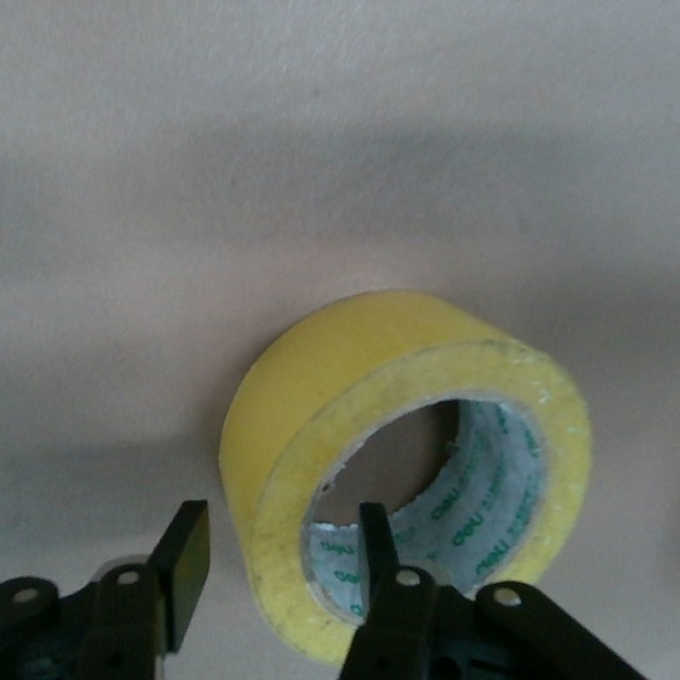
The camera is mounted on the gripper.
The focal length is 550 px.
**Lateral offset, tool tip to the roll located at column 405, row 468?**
right: 4.3 cm

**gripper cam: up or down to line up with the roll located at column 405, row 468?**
up

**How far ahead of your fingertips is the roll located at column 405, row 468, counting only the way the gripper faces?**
around 4.1 cm

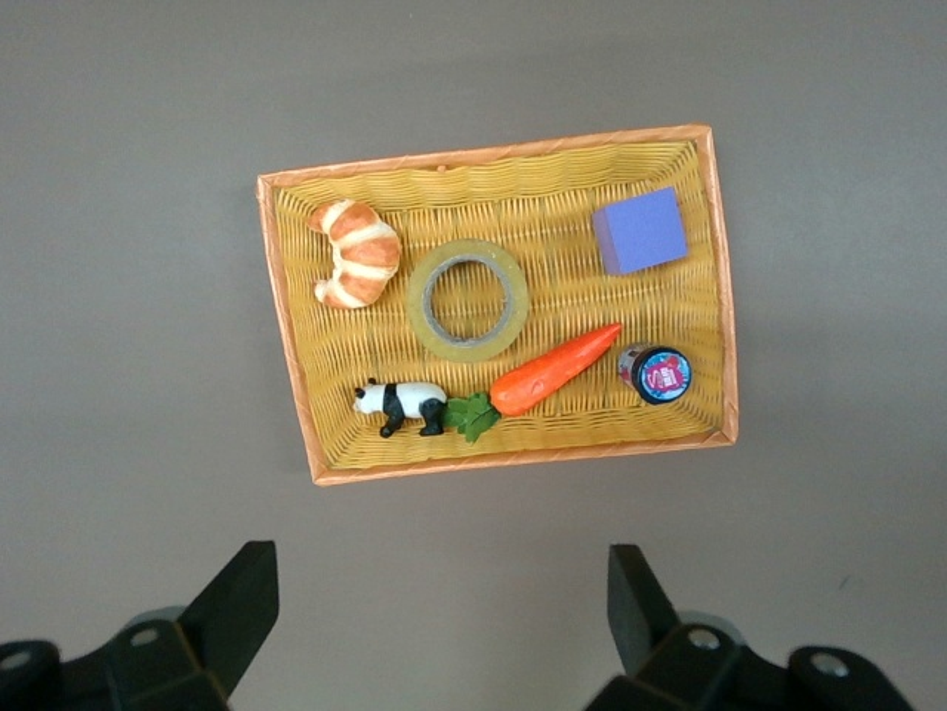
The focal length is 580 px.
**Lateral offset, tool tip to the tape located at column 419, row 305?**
left: 4.3 cm

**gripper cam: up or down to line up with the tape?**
up

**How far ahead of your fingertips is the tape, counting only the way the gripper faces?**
around 36.1 cm

